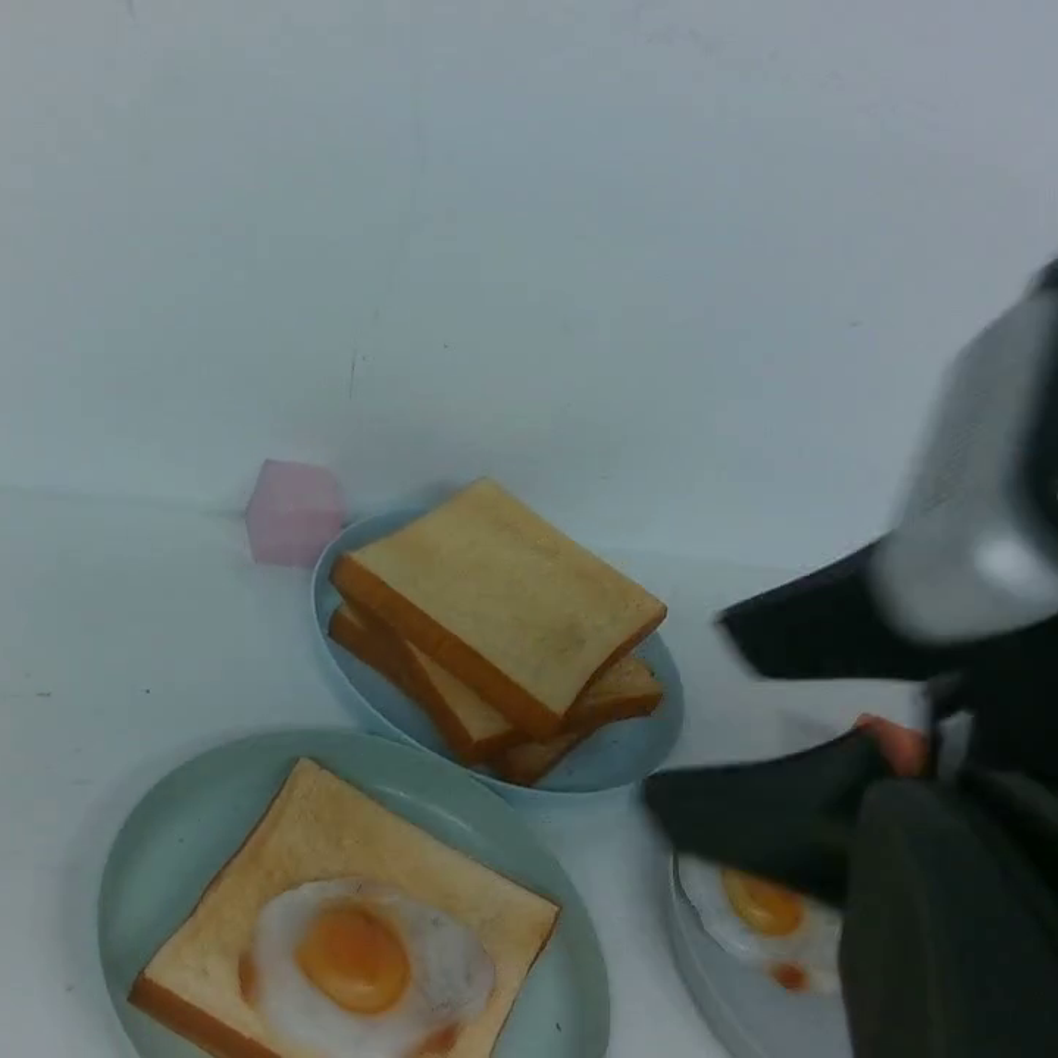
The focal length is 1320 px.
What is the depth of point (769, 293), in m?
0.660
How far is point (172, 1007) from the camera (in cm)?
40.3
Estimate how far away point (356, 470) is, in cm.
67.1
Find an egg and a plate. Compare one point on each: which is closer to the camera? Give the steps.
Egg: pixel (365, 967), depth ≈ 42.1 cm
Plate: pixel (194, 817), depth ≈ 49.7 cm
Compare the depths: 42.1 < 49.7
Closer: egg
